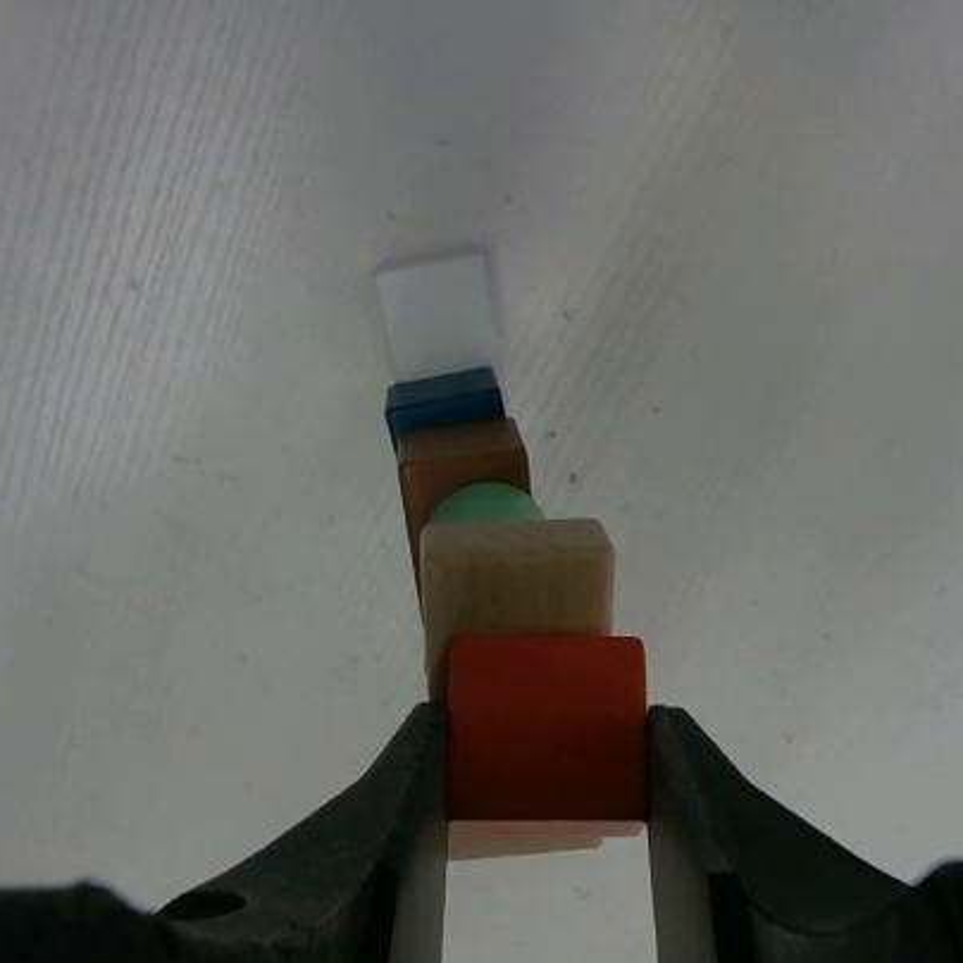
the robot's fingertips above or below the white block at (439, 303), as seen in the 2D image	Below.
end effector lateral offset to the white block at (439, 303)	Left by 4 cm.
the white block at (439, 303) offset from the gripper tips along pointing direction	15 cm.
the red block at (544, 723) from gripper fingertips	1 cm.
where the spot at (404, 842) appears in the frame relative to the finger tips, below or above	Below.
